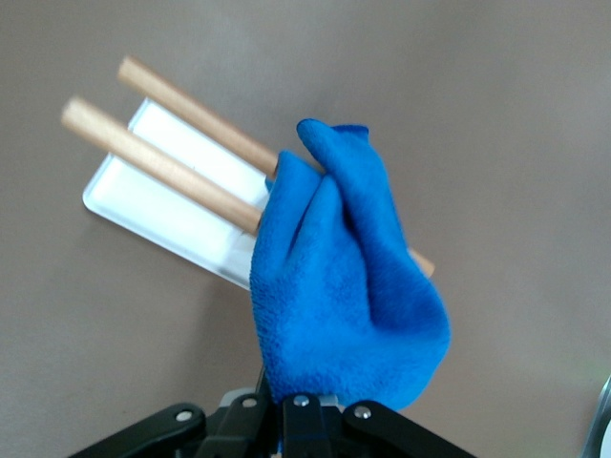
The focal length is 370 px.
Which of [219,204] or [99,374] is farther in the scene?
[99,374]

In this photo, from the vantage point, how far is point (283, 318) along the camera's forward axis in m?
0.147

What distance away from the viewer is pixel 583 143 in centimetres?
49.5

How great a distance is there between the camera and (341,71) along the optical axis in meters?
0.365

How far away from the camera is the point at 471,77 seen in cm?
42.6

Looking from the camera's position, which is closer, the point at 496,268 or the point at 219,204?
the point at 219,204

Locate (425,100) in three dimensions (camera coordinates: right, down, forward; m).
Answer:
(0.127, -0.144, 0.401)

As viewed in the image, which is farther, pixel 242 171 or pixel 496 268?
pixel 496 268

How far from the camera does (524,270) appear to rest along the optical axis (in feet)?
1.469

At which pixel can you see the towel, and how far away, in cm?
(344, 287), 18.0 cm

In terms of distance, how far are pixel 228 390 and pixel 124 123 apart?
9.33 inches

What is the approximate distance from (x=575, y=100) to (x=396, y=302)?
1.593 feet

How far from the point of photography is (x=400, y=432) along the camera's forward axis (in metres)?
0.100

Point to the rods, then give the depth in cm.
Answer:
(158,158), 17.4 cm

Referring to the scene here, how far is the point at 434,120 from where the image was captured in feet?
1.328

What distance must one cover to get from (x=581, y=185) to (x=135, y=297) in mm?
554

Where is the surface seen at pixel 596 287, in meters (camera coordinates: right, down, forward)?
(0.389, 0.074, 0.496)

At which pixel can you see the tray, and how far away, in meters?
[143, 205], 0.294 meters

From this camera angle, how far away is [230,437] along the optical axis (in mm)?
94

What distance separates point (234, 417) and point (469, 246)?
14.59 inches
